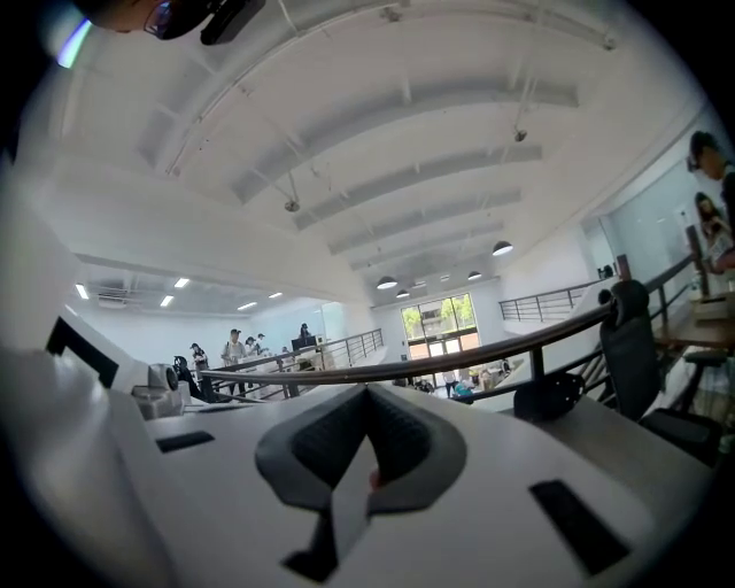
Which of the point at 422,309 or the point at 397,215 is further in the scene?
the point at 422,309

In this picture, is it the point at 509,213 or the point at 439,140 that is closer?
the point at 439,140

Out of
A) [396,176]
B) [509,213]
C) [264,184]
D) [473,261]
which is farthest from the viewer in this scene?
[473,261]

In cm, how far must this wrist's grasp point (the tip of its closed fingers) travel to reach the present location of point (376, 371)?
80.5

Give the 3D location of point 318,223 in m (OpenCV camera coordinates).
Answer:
(-1.127, -1.639, 3.619)

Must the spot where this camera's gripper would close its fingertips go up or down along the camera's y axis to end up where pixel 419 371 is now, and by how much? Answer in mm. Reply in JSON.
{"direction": "down", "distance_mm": 304}

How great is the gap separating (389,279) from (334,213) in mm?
1977

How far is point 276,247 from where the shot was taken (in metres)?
3.040

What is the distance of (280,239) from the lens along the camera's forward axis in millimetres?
3191

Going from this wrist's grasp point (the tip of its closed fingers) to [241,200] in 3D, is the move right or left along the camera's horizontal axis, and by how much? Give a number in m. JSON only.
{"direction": "left", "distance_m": 2.077}

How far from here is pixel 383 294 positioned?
263.74 inches

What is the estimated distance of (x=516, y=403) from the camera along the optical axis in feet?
1.601

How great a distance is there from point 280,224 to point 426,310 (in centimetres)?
546.8

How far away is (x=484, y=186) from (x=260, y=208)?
184.62 inches

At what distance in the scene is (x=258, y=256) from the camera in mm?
2621

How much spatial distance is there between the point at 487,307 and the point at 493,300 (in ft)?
1.074

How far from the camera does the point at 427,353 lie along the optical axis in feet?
20.756

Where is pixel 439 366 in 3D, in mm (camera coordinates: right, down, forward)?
(326, 328, 745)

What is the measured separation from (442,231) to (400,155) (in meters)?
2.834

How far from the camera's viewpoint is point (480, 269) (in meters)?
5.550

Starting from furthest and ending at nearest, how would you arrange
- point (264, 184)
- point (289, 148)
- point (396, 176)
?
point (396, 176)
point (264, 184)
point (289, 148)

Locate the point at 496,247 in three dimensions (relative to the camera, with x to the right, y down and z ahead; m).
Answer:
(2.966, -1.149, 3.432)

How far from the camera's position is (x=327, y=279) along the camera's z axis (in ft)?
14.820

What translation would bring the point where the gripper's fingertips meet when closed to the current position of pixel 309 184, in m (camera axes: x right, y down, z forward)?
(-1.012, -1.974, 2.468)

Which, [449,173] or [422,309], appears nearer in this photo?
[449,173]

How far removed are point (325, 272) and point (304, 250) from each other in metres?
0.837

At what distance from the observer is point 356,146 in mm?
2074
